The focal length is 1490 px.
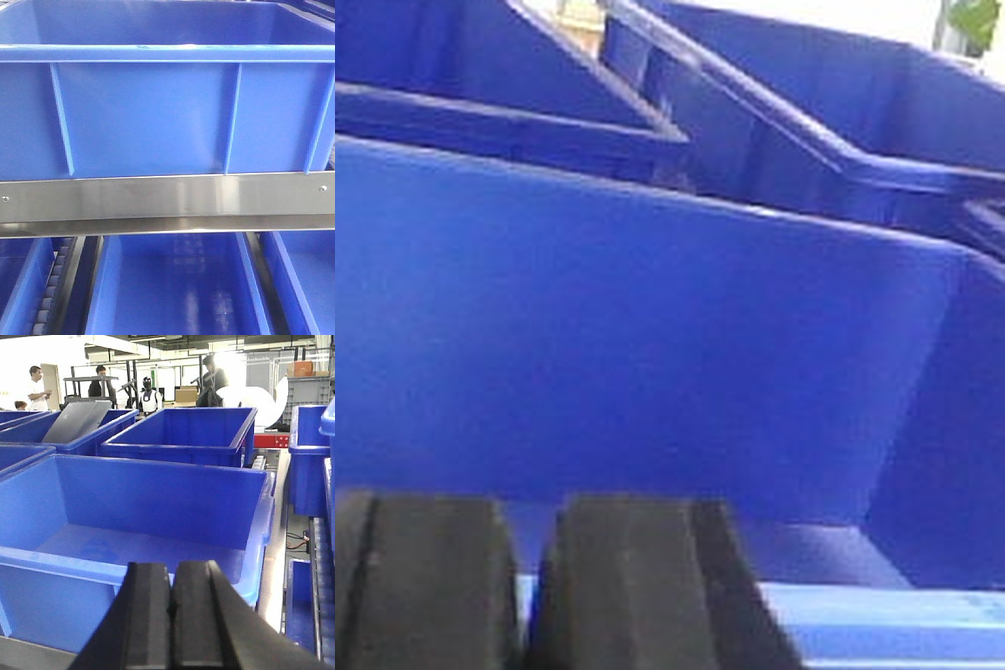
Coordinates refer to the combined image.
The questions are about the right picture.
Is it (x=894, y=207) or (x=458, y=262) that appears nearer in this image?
(x=458, y=262)

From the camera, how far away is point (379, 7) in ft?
3.90

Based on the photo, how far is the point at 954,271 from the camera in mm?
809

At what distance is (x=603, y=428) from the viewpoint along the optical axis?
2.477ft

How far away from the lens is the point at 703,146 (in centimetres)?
115.4

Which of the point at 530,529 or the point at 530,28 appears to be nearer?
the point at 530,529

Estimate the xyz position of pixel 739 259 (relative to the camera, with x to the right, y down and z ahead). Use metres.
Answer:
(0.034, -0.038, 0.756)

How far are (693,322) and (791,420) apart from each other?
85 millimetres

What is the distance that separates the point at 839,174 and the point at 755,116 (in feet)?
0.46

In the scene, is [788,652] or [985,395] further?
[985,395]

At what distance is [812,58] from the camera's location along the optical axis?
137.5 cm

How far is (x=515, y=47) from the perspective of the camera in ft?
3.67

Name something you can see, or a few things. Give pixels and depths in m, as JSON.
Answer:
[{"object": "blue box", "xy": [775, 377], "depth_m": 0.790}]

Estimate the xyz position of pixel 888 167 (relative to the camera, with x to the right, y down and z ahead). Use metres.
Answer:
(0.136, -0.105, 0.964)

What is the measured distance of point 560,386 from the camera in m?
0.74

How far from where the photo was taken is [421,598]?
98mm

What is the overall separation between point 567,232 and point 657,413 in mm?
113

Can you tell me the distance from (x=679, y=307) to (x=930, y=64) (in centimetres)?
68.7
